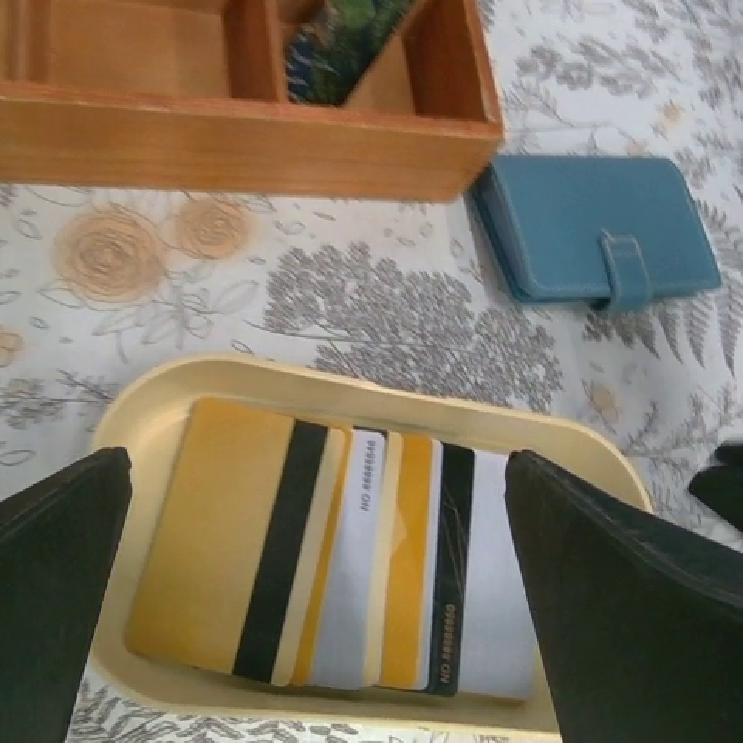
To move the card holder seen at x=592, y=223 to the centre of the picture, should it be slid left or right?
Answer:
left
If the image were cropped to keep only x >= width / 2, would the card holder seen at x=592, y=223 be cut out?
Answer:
no
